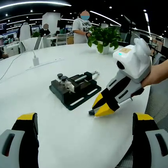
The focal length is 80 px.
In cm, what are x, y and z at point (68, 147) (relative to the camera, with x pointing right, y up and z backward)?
(-3.3, -13.5, -13.8)

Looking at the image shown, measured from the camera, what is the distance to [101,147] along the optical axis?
5.49 inches

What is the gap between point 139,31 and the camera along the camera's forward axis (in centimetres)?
420.8

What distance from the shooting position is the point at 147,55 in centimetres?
11.1

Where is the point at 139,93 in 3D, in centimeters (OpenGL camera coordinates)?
(12.1, -2.3, -15.4)

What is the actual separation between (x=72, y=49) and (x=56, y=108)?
804mm

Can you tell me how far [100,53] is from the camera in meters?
0.827

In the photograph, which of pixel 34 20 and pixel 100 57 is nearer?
pixel 100 57

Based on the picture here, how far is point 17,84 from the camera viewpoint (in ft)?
0.962

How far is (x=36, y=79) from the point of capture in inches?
13.39

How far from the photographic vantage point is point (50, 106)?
9.04 inches

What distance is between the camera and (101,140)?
155mm

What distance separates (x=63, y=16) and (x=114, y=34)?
19.785ft

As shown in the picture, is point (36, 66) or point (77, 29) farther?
point (77, 29)

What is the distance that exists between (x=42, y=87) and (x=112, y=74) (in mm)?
341

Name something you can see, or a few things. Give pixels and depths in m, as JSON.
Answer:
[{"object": "vise", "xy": [74, 88], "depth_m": 0.245}]

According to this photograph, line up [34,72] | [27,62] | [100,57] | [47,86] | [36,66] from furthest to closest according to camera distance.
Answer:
1. [100,57]
2. [27,62]
3. [36,66]
4. [34,72]
5. [47,86]

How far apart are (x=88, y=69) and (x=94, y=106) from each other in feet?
0.934
